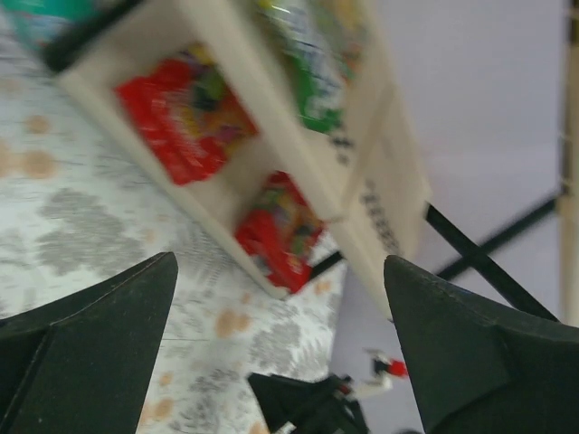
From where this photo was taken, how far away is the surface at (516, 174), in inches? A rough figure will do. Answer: Approximately 31in.
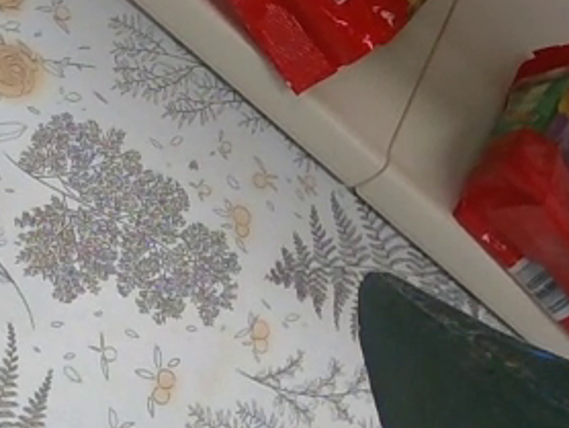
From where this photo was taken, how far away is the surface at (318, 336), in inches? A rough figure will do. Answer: Approximately 17in.
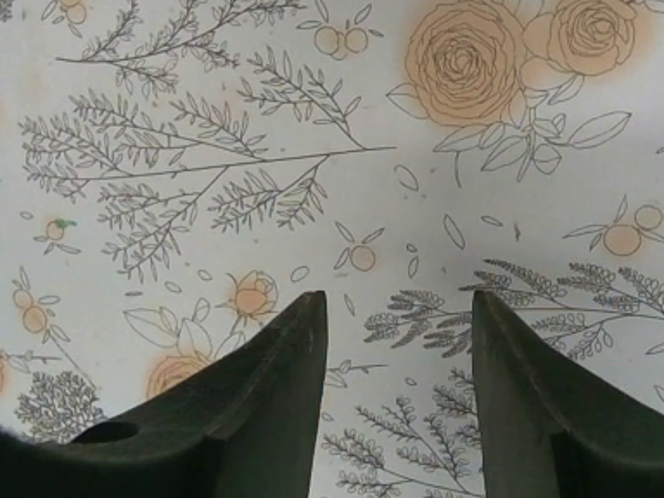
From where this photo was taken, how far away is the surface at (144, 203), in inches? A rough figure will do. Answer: Approximately 11in.
